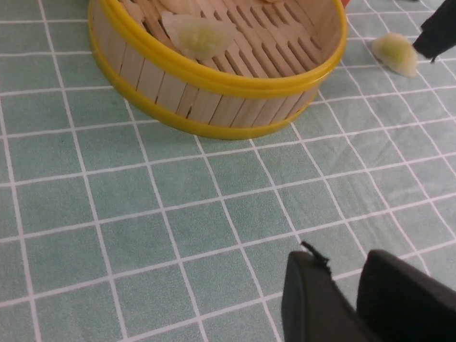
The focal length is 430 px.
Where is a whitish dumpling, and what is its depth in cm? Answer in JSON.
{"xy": [202, 36], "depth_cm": 34.9}
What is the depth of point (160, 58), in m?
0.303
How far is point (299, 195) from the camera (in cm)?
35.1
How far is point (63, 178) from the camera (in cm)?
30.3
